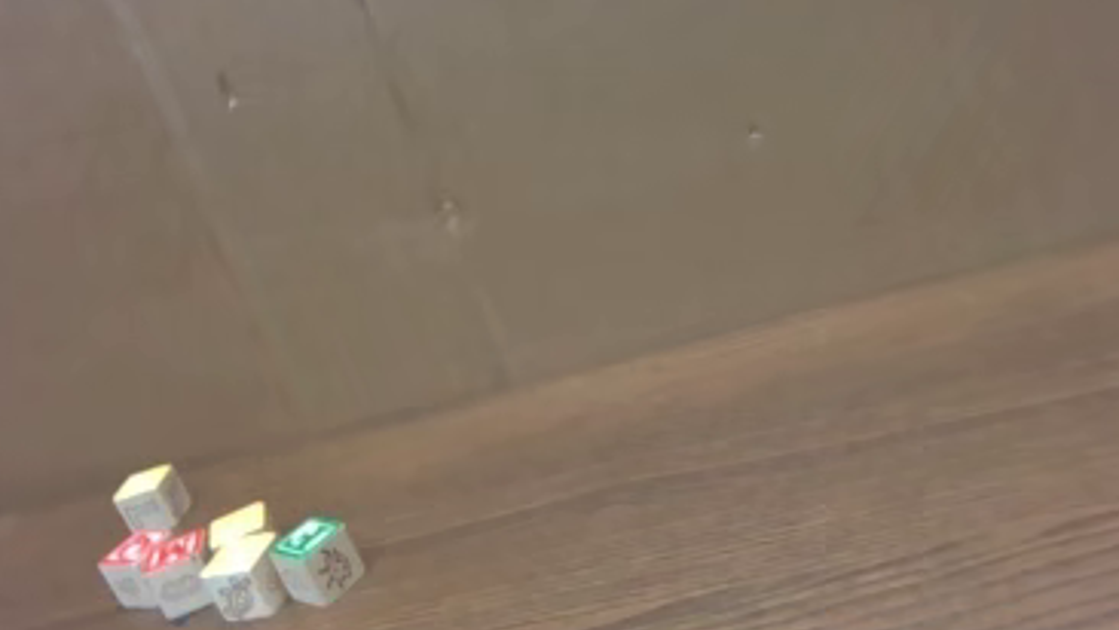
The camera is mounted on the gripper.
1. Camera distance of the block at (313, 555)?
479 millimetres
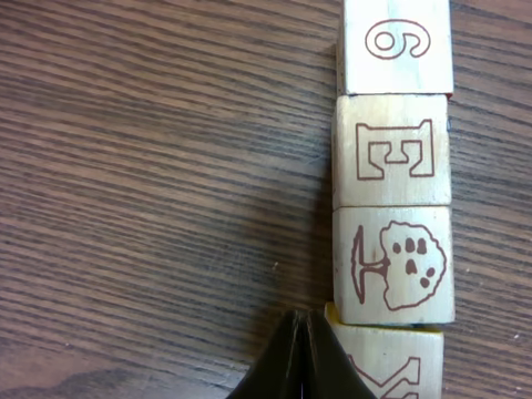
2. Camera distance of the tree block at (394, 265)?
93 millimetres
